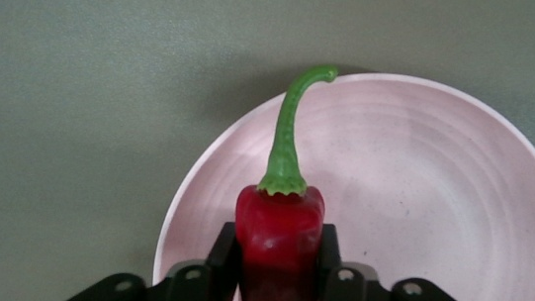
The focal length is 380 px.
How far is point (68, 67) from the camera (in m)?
0.188
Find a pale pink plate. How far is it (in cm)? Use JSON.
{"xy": [441, 195], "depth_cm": 19.6}
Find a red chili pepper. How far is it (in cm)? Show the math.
Position in the image: (278, 210)
Opposite edges: (236, 202), (324, 210)
Size in pixels = √((324 − 236)² + (210 − 202)²) = 88 px
True size ≈ 3.4 cm
Distance from the camera = focal length × true size ÷ size in pixels = 380 × 3.4 ÷ 88 = 14.7 cm
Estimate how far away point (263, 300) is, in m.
0.131
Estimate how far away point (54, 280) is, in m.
0.196
